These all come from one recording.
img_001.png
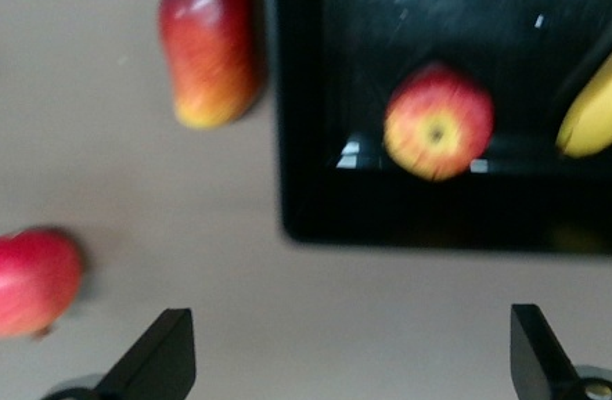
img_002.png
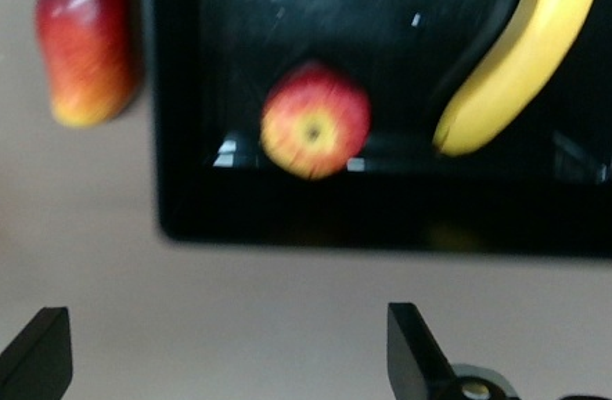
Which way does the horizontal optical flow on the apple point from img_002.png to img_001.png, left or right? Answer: right
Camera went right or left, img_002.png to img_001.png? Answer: left
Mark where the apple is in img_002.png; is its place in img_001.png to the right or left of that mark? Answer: right
